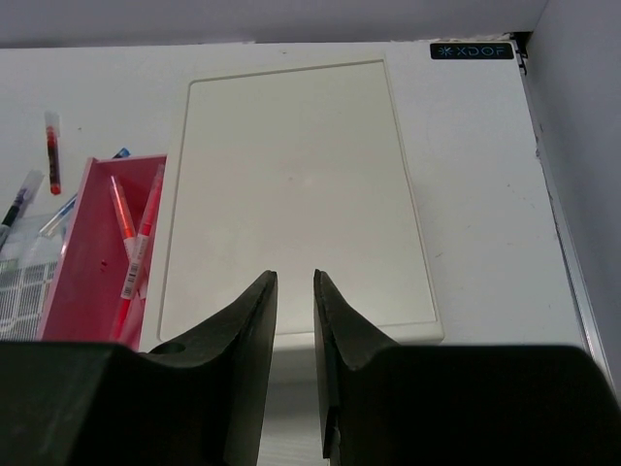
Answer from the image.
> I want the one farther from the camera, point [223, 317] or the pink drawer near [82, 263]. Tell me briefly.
the pink drawer near [82, 263]
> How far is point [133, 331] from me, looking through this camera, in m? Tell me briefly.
Looks like 0.278 metres.
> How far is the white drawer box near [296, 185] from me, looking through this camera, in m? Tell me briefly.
0.254 metres.
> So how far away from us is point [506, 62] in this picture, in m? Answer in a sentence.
Point [506, 62] sits about 0.510 metres away.
